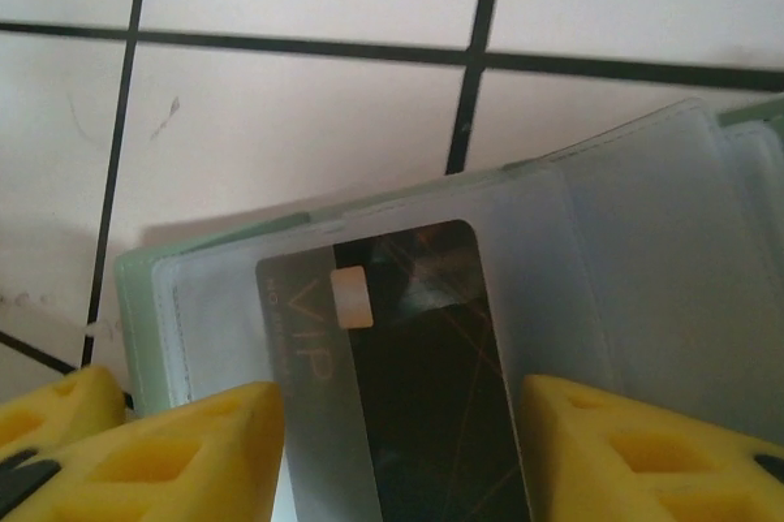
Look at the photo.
(1) Compared with the jaws, is the sage-green card holder at column 134, row 290 on the left or the right? Use a full sentence.
Solution: To grasp the sage-green card holder at column 134, row 290, the jaws have to slide left.
(2) If I want the jaws centered on the dark credit card at column 414, row 329 vertically in the wrist view, how far up or down do I go? Use a full sentence.
Solution: For the arm to point straight at the dark credit card at column 414, row 329, its up/down shift in the gripper's own frame is 1cm up.
(3) How far in the gripper's pointing direction does the sage-green card holder at column 134, row 290 lie beyond the fingertips? Use a full sentence.
Solution: The along-axis distance from the fingertips to the sage-green card holder at column 134, row 290 works out to 4cm.
(4) how much further forward from the gripper tips to the dark credit card at column 414, row 329
Use a full sentence.
Solution: The forward distance from the fingertips along the tool axis to the dark credit card at column 414, row 329 is 1cm.
